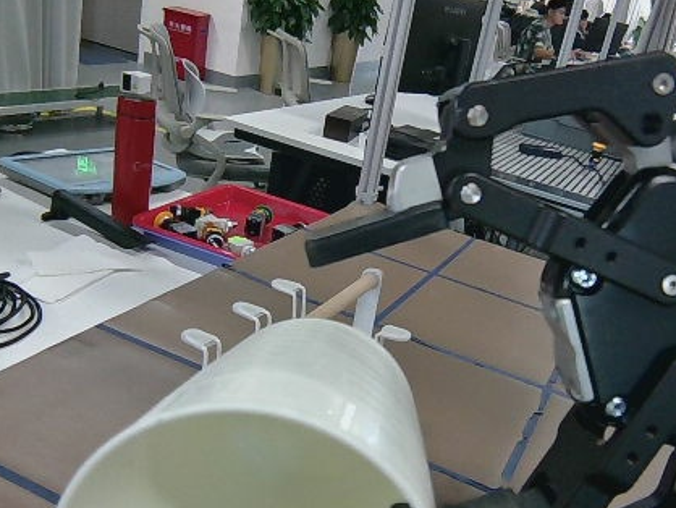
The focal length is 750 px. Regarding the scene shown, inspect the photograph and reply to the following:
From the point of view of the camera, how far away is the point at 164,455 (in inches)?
7.49

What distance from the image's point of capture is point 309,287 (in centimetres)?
105.7

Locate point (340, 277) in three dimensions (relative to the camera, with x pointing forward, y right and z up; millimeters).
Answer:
(1112, 4, -35)

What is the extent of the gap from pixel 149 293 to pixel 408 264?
402 mm

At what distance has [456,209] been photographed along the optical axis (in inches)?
7.37

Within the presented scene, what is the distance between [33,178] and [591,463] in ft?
4.519

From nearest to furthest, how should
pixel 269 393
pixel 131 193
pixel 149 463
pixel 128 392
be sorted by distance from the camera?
pixel 269 393
pixel 149 463
pixel 128 392
pixel 131 193

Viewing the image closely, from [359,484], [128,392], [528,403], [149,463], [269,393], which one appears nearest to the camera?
[269,393]

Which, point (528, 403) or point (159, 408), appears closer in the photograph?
point (159, 408)

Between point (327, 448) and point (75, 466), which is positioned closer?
point (327, 448)

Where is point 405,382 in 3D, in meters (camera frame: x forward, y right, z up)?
(0.213, 0.019, -0.037)

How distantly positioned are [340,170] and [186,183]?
0.617m

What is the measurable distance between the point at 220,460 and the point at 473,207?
0.316 ft

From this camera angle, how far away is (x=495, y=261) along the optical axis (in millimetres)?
1289

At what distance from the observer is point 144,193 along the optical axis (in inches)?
53.22

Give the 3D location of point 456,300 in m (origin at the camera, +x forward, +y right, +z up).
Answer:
(1.112, 0.178, -0.069)

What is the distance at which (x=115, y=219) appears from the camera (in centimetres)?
133.0

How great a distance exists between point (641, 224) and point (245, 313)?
0.454m

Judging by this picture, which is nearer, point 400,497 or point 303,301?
point 400,497

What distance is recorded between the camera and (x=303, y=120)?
7.954 feet

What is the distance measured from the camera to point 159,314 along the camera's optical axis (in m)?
0.912

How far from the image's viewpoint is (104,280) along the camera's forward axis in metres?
1.142

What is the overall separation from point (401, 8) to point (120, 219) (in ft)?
1.998
